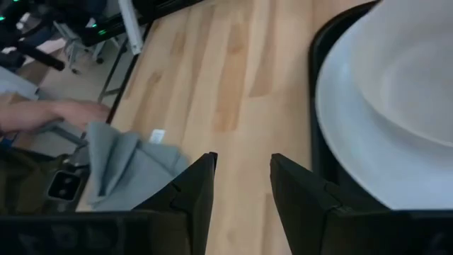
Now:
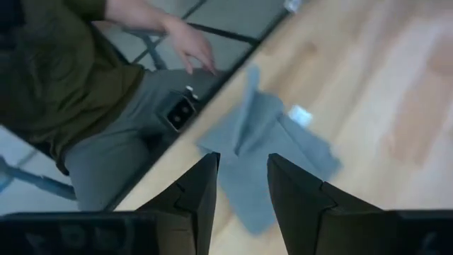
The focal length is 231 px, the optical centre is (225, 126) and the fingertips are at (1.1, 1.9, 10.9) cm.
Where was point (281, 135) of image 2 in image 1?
[143, 159]
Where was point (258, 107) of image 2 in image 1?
[118, 148]
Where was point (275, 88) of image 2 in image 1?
[137, 122]
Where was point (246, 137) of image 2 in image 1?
[112, 177]
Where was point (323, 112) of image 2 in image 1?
[172, 124]
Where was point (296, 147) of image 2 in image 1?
[155, 163]
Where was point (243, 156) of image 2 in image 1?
[110, 194]
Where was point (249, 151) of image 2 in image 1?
[120, 187]
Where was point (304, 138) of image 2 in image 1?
[159, 152]
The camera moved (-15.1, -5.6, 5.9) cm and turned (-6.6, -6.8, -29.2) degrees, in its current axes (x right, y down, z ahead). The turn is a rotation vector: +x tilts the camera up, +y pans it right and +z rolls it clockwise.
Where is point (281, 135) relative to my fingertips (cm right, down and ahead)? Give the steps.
Match in image 1: (143, 159)
Lens distortion: small
Without the rotation = (143, 159) rotated by (6.6, 6.8, 29.2) degrees = (173, 97)
Shift in x = 173 − 281 = -108 px
Pixels from centre = 173 − 225 = -52 px
Depth = (focal length × move right − pixels from centre × move ahead) ÷ shift = (231 × (-15.1) − (-52) × 5.9) ÷ (-108) = (-3488.1 − (-306.8)) ÷ (-108) = -3181.3 ÷ (-108) = 29.5 cm
Right of the camera = (x − centre x) × depth ÷ focal length = (281 − 225) × 29.5 ÷ 231 = 7.2 cm
Down from the camera = (y − centre y) × depth ÷ focal length = (135 − 126) × 29.5 ÷ 231 = 1.1 cm
From the fingertips = (right, down, depth) − fingertips = (7.2, 1.1, 29.5) − (1.1, 1.9, 10.9) = (6.1, -0.8, 18.6) cm
If I closed now, would that point be between the fingertips? no
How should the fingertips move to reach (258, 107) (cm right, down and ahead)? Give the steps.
Match in image 1: (118, 148)
Lens distortion: small
Without the rotation = (118, 148) rotated by (6.6, 6.8, 29.2) degrees = (157, 76)
Shift in x = 157 − 258 = -101 px
Pixels from centre = 157 − 225 = -68 px
Depth = (focal length × move right − pixels from centre × move ahead) ÷ shift = (231 × (-15.1) − (-68) × 5.9) ÷ (-101) = (-3488.1 − (-401.2)) ÷ (-101) = -3086.9 ÷ (-101) = 30.6 cm
Right of the camera = (x − centre x) × depth ÷ focal length = (258 − 225) × 30.6 ÷ 231 = 4.4 cm
Down from the camera = (y − centre y) × depth ÷ focal length = (107 − 126) × 30.6 ÷ 231 = -2.5 cm
From the fingertips = (right, down, depth) − fingertips = (4.4, -2.5, 30.6) − (1.1, 1.9, 10.9) = (3.3, -4.4, 19.7) cm
If I closed now, would that point be between the fingertips? no
